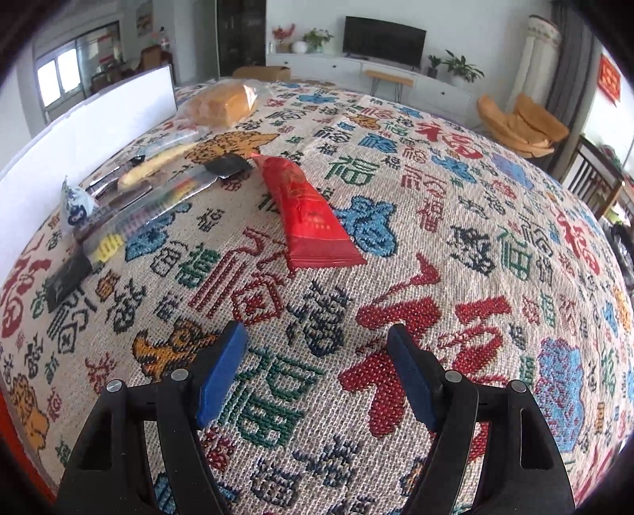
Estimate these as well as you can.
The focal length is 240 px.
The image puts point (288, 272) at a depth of 14.1 cm.
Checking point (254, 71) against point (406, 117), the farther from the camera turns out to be point (254, 71).
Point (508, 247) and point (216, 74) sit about 418.3 cm from each other.
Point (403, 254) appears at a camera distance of 15.5 cm.
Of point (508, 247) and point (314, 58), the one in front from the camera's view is point (508, 247).
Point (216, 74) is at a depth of 270.7 cm.
